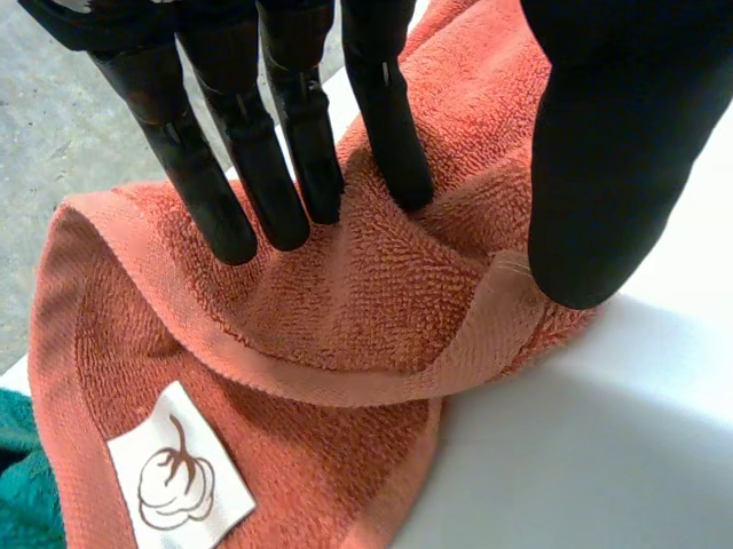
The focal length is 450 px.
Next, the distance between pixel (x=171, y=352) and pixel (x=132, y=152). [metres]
roughly 0.509 m
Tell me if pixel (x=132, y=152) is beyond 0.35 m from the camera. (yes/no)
yes
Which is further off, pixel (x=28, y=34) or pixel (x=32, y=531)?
pixel (x=28, y=34)
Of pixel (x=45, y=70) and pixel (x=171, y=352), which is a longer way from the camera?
pixel (x=45, y=70)
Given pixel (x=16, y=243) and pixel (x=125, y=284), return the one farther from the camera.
pixel (x=16, y=243)
